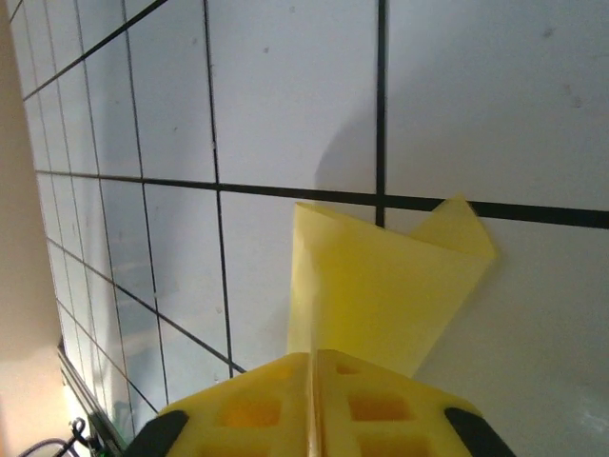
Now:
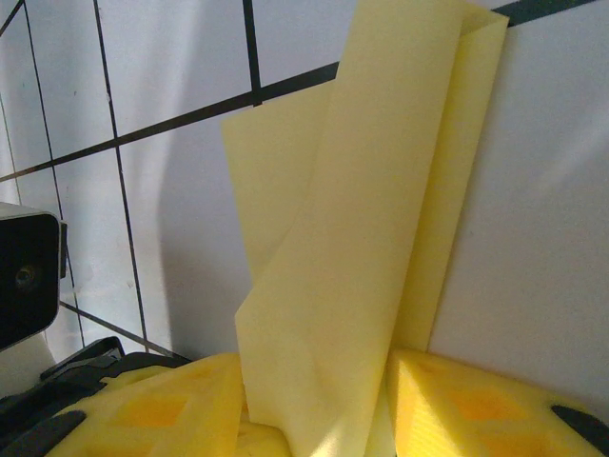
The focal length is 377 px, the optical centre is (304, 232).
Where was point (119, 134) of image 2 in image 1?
[221, 181]
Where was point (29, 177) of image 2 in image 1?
[114, 184]
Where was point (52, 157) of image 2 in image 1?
[143, 176]
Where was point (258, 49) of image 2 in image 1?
[385, 162]
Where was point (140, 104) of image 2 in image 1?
[248, 163]
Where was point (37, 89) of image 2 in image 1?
[132, 112]
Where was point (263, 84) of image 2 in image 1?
[386, 193]
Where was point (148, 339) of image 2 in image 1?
[233, 360]
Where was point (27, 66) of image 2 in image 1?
[123, 88]
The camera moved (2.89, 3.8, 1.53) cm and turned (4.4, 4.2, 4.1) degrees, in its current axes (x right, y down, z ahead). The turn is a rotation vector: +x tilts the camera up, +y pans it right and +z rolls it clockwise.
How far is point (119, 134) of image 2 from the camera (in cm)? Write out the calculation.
Match in image 1: (221, 181)
Lens distortion: small
With the camera's turn undone = (221, 181) rotated by (-4.4, -4.2, -4.1) degrees = (190, 217)
Shift in y = 217 - 134 = 83 px
Pixels from centre = 217 - 232 = -15 px
Depth = (focal length * move down - pixels from centre * move ahead) / shift = (377 * 3.8 - (-15) * 1.53) / 83 = (1432.6 - (-22.95)) / 83 = 1455.55 / 83 = 17.5 cm
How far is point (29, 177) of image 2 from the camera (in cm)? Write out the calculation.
Match in image 1: (114, 184)
Lens distortion: small
With the camera's turn undone = (114, 184) rotated by (-4.4, -4.2, -4.1) degrees = (77, 227)
Shift in y = 227 - 177 = 50 px
Pixels from centre = 227 - 232 = -5 px
Depth = (focal length * move down - pixels from centre * move ahead) / shift = (377 * 3.8 - (-5) * 1.53) / 50 = (1432.6 - (-7.65)) / 50 = 1440.25 / 50 = 28.8 cm
